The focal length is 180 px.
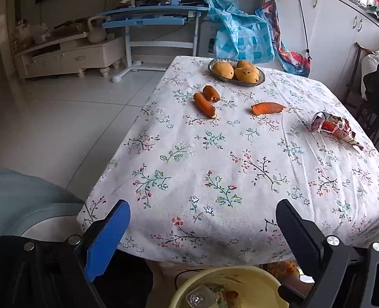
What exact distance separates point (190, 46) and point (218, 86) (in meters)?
1.120

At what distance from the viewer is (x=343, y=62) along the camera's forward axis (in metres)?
0.959

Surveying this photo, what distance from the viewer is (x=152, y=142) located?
0.801 ft

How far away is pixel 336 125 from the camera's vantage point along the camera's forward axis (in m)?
0.265

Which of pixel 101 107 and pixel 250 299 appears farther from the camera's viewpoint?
pixel 101 107

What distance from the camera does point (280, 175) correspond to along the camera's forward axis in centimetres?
22.0

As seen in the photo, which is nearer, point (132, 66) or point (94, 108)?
point (94, 108)

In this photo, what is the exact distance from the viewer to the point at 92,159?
31.20 inches

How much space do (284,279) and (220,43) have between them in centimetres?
123.4

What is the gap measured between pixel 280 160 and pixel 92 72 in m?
1.830

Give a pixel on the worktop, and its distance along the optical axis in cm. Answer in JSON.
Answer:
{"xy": [233, 165], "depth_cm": 22.8}

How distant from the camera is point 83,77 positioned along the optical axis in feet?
4.683

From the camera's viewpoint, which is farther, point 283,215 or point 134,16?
point 134,16

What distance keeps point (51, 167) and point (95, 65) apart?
1004mm

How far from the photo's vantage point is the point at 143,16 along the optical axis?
2.975 feet

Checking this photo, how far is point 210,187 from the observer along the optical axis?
0.663ft

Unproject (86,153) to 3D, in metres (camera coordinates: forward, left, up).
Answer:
(0.817, 0.511, 0.002)

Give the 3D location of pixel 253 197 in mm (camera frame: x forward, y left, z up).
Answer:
(193, -71, -49)
